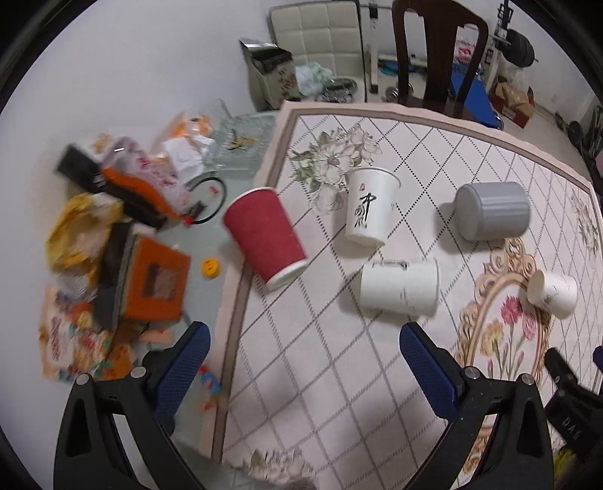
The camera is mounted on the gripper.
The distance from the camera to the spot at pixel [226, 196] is 38.5 cm.
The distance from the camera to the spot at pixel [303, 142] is 38.1 cm.
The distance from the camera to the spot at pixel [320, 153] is 36.7 cm.
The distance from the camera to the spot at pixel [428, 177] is 31.7 cm.
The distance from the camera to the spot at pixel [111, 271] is 23.8 cm.
